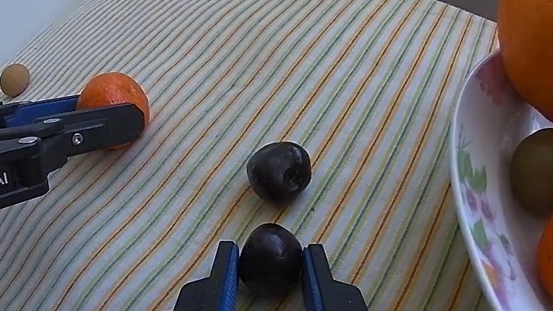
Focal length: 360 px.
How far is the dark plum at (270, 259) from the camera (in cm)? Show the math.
Physical span ≈ 2.4 cm
Edges: (265, 295), (276, 224)
Apparent span = √((276 − 265)² + (295 − 224)²) = 72 px
Depth = focal length × physical span ÷ apparent span = 360 × 2.4 ÷ 72 = 12.0 cm
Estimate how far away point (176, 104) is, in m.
0.18
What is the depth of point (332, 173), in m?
0.14
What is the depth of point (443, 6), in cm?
20.2
